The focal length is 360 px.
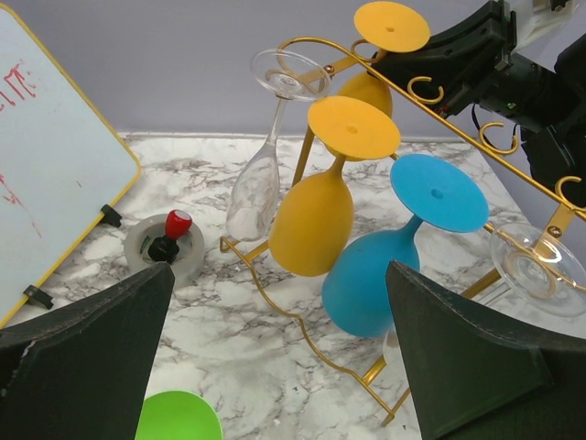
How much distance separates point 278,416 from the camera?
1.478ft

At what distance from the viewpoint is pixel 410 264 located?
29.6 centimetres

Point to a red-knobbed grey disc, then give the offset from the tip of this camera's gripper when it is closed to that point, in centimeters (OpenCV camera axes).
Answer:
[167, 248], offset (-17.9, 1.6, 36.8)

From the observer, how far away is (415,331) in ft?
0.38

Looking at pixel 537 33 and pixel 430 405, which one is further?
pixel 537 33

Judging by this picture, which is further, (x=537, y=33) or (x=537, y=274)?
(x=537, y=33)

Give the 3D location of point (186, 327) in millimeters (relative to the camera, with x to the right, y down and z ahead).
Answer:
(-151, 142, 493)

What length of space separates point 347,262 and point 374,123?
0.12 metres

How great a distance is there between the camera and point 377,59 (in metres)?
0.36

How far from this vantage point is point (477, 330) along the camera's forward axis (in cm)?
7.9

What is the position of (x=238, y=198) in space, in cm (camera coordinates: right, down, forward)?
(-6.5, -2.9, 40.6)

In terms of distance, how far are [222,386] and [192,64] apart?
0.51 m

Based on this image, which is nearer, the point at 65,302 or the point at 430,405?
the point at 430,405

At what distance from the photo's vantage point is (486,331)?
0.08 metres

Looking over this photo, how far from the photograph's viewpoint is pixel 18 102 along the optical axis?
453mm

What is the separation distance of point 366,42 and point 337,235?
193 mm

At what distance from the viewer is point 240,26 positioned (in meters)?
0.58

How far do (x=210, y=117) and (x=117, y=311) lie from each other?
66.7 centimetres
